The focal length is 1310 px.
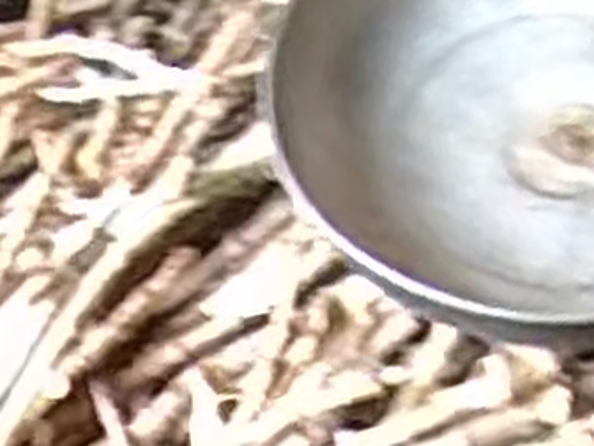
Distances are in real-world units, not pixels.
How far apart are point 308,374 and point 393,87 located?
18.0cm

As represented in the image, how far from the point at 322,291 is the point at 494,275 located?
0.371 feet

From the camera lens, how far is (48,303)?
78.2 centimetres

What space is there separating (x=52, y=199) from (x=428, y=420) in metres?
0.28

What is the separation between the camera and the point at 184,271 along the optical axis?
2.709ft

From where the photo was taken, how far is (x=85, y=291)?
2.522ft

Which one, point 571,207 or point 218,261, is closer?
point 571,207

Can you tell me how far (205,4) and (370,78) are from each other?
27.9 cm

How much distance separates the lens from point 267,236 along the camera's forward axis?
0.84m

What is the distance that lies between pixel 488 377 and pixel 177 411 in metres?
0.18

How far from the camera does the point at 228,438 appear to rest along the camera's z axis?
0.76 metres

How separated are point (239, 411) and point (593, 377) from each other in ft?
0.66

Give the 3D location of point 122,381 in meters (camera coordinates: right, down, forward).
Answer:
(-0.103, 0.093, 0.798)

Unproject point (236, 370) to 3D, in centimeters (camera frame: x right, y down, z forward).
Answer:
(-3.5, 8.5, 77.6)

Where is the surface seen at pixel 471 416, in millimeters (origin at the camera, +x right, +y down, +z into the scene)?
(92, 102, 695)

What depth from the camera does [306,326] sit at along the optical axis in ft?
2.55

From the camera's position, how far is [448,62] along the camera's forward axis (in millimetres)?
813

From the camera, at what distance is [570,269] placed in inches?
28.24

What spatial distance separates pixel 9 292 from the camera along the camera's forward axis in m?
0.78

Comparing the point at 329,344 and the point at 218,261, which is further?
the point at 218,261
